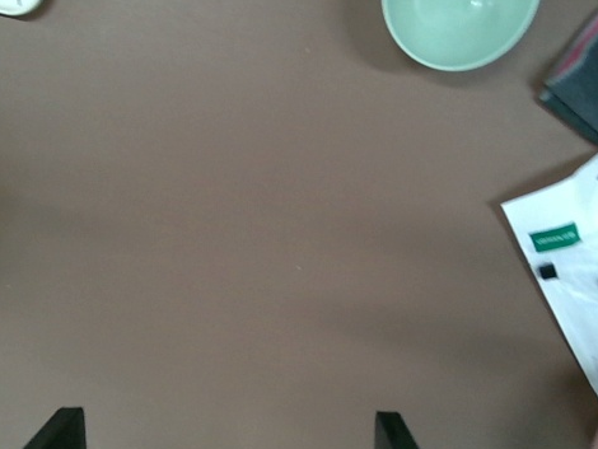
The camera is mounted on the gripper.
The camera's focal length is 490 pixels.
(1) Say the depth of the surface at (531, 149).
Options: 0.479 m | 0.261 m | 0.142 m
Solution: 0.479 m
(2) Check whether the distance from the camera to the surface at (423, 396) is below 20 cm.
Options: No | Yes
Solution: No
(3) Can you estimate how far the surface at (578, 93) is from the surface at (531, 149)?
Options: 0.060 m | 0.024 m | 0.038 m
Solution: 0.060 m
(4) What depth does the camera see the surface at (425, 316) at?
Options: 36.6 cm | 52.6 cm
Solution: 52.6 cm
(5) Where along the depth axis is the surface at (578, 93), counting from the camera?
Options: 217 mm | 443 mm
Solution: 443 mm
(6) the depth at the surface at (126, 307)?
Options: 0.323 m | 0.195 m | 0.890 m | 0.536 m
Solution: 0.536 m
